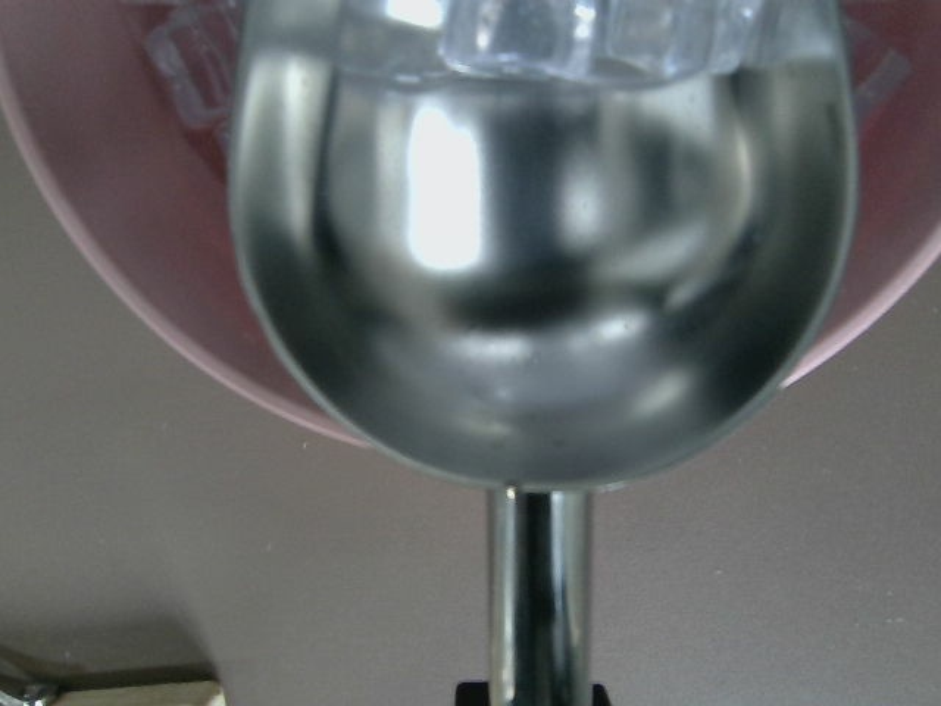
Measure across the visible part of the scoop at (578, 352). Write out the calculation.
True span ≈ 8.8 cm
Edge pixels: (278, 352), (800, 352)
Span in the image = 800 - 278 = 522 px
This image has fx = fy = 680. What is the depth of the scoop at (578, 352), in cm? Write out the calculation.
Distance from the camera = focal length · true span / span in the image = 680 · 8.8 / 522 = 11.5 cm
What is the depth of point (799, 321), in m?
0.11
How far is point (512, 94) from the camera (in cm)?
11.1
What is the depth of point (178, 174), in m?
0.16
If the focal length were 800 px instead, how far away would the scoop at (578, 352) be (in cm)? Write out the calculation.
Distance from the camera = focal length · true span / span in the image = 800 · 8.8 / 522 = 13.5 cm
